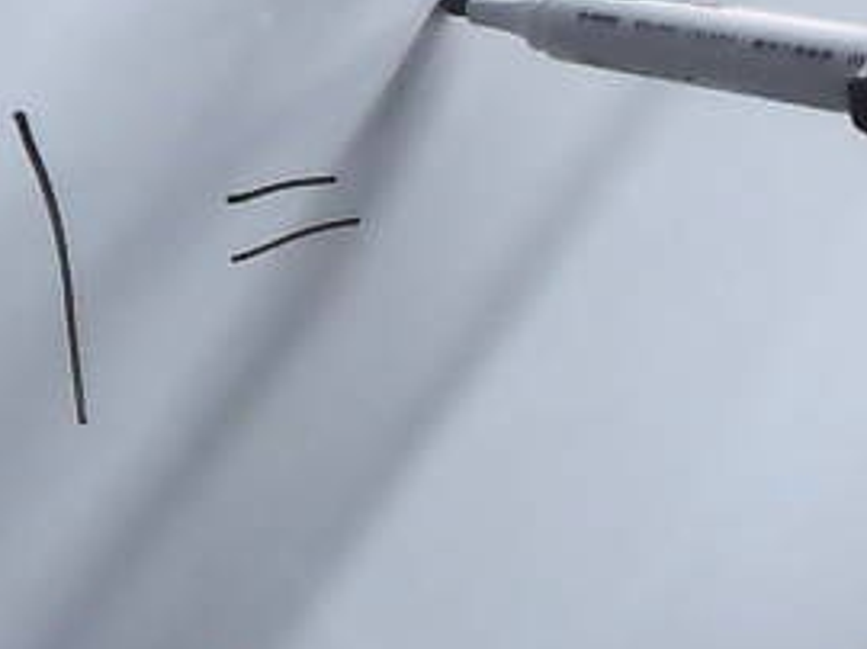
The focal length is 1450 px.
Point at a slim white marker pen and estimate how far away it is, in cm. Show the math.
Location: (788, 59)
Edge pixels: (734, 90), (747, 7)
Size in the image = √((747 − 734)² + (90 − 7)²) = 84 px
Actual size ≈ 1.5 cm
Depth = focal length × actual size ÷ size in the image = 1450 × 1.5 ÷ 84 = 25.9 cm
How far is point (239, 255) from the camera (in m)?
0.301
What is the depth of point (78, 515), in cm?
30.7
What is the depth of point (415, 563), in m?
0.382
